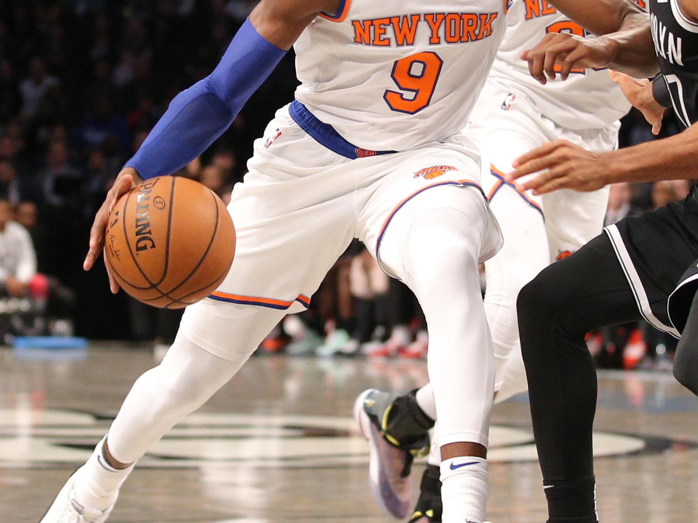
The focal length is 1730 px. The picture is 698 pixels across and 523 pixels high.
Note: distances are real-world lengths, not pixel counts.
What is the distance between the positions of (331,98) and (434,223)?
0.61 m

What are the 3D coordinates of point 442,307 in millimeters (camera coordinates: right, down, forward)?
(234, 115, 4315)

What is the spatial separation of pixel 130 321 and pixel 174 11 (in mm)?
5146

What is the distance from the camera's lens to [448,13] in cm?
472

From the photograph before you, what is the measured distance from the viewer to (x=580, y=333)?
13.9ft

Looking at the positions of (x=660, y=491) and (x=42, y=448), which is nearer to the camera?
(x=660, y=491)

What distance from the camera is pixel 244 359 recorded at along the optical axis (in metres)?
4.91

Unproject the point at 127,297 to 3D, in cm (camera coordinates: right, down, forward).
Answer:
(-239, 39, 1900)

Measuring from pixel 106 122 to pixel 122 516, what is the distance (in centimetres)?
1543

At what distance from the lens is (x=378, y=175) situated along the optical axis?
15.7 ft

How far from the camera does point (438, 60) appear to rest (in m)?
4.77

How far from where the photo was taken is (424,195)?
15.0 feet

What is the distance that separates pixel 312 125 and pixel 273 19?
41cm

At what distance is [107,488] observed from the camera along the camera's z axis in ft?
15.8

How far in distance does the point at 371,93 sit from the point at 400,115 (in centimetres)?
11

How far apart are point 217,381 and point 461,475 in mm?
963

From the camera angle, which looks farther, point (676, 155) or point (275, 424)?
point (275, 424)

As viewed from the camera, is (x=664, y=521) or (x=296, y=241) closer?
(x=296, y=241)

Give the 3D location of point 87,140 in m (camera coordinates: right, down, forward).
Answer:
(-3.12, -1.45, 20.99)

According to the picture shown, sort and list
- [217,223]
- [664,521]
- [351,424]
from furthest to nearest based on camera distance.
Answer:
[351,424], [664,521], [217,223]

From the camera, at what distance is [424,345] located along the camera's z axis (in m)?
17.0

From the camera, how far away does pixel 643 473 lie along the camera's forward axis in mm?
7191

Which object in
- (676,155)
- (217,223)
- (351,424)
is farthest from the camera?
(351,424)
